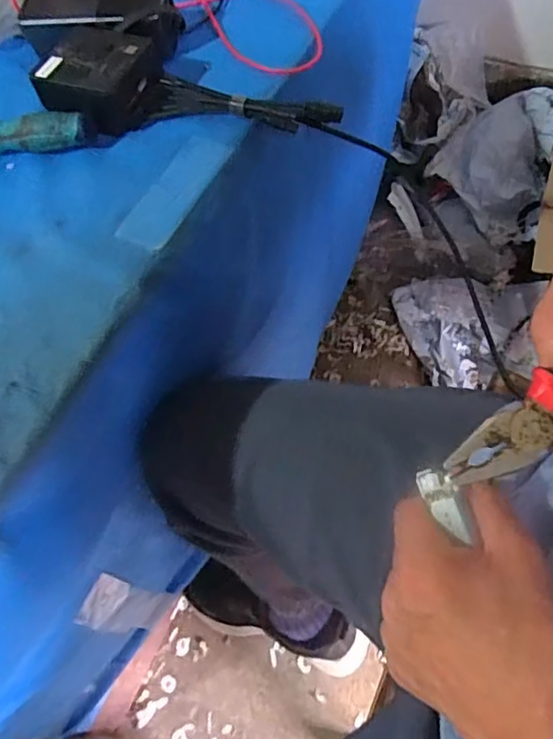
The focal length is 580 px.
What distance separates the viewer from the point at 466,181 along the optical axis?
0.984 m

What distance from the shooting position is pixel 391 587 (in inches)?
11.54

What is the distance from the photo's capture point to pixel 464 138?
94.9cm

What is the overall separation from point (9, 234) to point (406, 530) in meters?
0.349

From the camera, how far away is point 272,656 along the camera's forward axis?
894 millimetres

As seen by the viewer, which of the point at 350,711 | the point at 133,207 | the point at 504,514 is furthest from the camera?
the point at 350,711

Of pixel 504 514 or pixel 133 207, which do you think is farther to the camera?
pixel 133 207

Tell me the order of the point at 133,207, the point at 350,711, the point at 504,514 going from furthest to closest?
the point at 350,711 → the point at 133,207 → the point at 504,514

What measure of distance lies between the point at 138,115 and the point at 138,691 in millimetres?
759

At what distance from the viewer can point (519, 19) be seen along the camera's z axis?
831 millimetres

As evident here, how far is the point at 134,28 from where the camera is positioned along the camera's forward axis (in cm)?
47.1

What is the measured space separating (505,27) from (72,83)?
29.89 inches

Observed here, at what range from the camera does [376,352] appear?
1.035 meters

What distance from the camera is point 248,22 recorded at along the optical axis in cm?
51.2

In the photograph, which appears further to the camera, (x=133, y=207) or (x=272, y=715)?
(x=272, y=715)

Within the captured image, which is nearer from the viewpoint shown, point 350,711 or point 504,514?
point 504,514

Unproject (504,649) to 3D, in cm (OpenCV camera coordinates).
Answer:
(9.8, 11.4, 26.2)

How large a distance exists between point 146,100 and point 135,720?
0.794 metres

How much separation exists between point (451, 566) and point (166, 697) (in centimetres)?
73.8

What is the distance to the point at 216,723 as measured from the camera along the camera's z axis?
88.1 cm

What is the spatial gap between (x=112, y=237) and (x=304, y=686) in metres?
0.701

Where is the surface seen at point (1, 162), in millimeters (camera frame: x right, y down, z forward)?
(-219, -171, 477)

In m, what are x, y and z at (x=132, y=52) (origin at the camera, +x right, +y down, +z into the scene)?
(-0.119, -0.264, 0.459)
